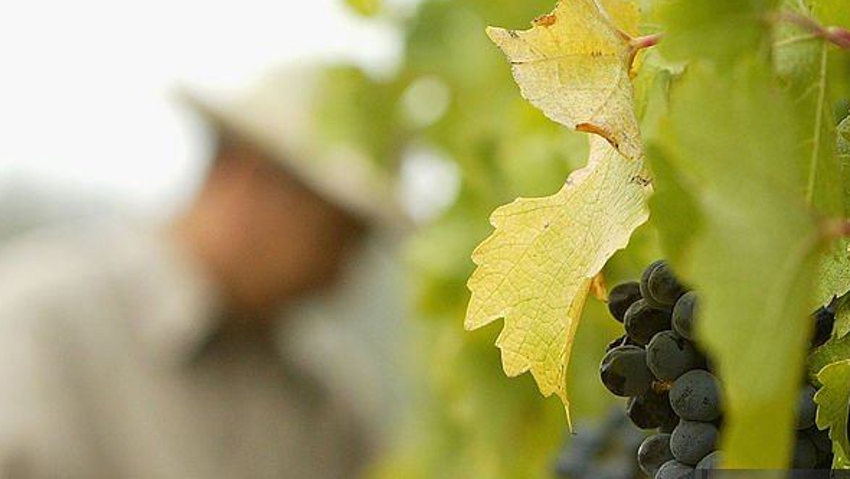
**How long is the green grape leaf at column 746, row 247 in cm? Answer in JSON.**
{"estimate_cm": 11.2}

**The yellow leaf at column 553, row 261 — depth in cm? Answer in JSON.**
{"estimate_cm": 70.8}

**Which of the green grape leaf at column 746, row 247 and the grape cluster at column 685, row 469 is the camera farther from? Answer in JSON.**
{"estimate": "grape cluster"}

